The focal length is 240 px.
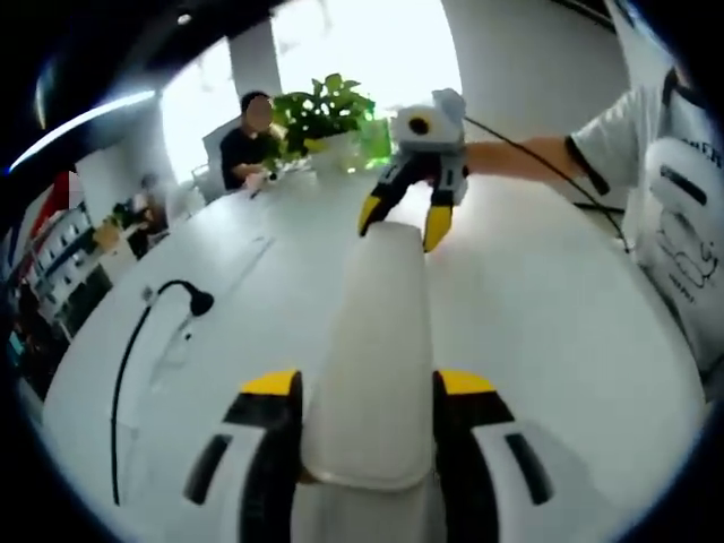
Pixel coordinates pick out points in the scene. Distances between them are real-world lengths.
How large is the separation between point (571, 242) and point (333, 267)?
12.93 inches

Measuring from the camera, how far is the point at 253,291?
0.262 meters

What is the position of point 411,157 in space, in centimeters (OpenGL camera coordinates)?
(5.1, 13.8, -26.7)

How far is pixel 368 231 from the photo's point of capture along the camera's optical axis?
0.792 feet

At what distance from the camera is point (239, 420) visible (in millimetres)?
64

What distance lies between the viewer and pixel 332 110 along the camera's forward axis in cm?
66.0

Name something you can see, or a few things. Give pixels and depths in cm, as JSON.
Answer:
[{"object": "long pale plastic cutlery case", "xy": [373, 341], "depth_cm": 11.2}]

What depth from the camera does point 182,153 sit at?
241.2cm

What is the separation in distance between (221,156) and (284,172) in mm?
725

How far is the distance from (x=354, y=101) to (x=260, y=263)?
0.662 meters

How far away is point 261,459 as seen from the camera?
0.160 feet

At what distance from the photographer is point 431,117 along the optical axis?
0.211m

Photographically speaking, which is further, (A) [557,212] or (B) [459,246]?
(A) [557,212]

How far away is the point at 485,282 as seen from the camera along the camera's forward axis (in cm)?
21.3

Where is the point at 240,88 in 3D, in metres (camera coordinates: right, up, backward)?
(-1.526, 2.130, -1.866)

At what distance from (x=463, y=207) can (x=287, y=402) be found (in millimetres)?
377

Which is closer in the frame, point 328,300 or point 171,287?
point 328,300

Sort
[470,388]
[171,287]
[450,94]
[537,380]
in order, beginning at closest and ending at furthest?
[470,388], [537,380], [450,94], [171,287]
